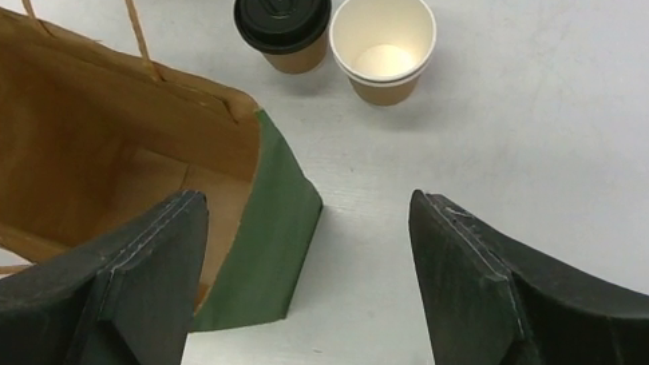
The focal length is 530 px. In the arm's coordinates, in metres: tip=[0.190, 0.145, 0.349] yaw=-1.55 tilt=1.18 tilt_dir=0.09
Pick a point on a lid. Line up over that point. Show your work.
Lid: at (283, 6)
Spot straight below the gripper: (361, 250)
Gap right in the picture ≈ -0.060 m
Gap up in the picture ≈ 0.203 m
Picture right, in the arm's axes = (cos(yaw), sin(yaw)) = (cos(-1.55), sin(-1.55)) = (0.021, -1.000)
Picture up, in the arm's axes = (-sin(yaw), cos(yaw)) = (1.000, 0.021)
Move = gap right × picture right + gap up × picture up = -0.060 × (0.021, -1.000) + 0.203 × (1.000, 0.021) = (0.202, 0.064) m
Target = tip + move = (0.190, 0.145) + (0.202, 0.064) = (0.392, 0.209) m
Length of the move = √(0.202² + 0.064²) = 0.212 m
Lined up to begin with (within 0.02 m)? 0.212 ≥ 0.02, so no
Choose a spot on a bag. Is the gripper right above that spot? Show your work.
Bag: at (48, 135)
Spot straight below the gripper: (361, 250)
Gap right in the picture ≈ -0.238 m
Gap up in the picture ≈ 0.081 m
Picture right, in the arm's axes = (cos(yaw), sin(yaw)) = (cos(-1.55), sin(-1.55)) = (0.021, -1.000)
Picture up, in the arm's axes = (-sin(yaw), cos(yaw)) = (1.000, 0.021)
Move = gap right × picture right + gap up × picture up = -0.238 × (0.021, -1.000) + 0.081 × (1.000, 0.021) = (0.076, 0.240) m
Target = tip + move = (0.190, 0.145) + (0.076, 0.240) = (0.266, 0.385) m
Length of the move = √(0.076² + 0.240²) = 0.252 m
Lined up (within 0.02 m)? 0.252 ≥ 0.02, so no
